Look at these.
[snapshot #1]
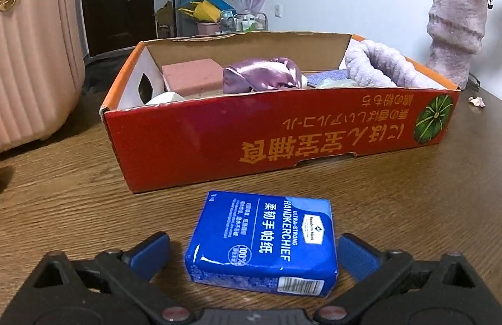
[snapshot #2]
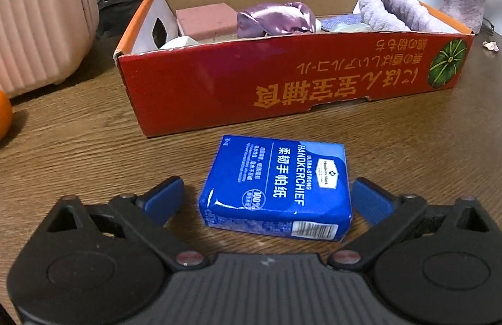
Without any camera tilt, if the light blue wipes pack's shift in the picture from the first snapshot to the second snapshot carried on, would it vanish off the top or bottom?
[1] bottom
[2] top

[2]

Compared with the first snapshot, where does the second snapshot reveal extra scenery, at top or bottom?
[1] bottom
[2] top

[1]

